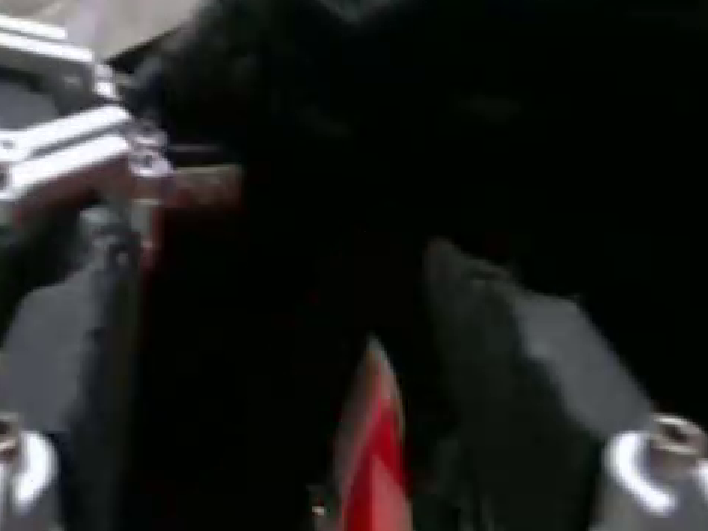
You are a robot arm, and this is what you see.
Say the depth of point 66,89.
A. 14.9 inches
B. 7.9 inches
B
Say the depth of point 33,109.
A. 3.6 inches
B. 0.8 inches
C. 1.7 inches
D. 7.4 inches
D
Say the depth of point 5,271.
A. 1.5 inches
B. 3.1 inches
C. 13.2 inches
D. 6.4 inches
D
Say the depth of point 36,162.
A. 6.5 inches
B. 27.4 inches
C. 13.3 inches
A
Say the depth of point 206,92.
A. 1.3 inches
B. 4.3 inches
C. 2.3 inches
D. 7.9 inches
D
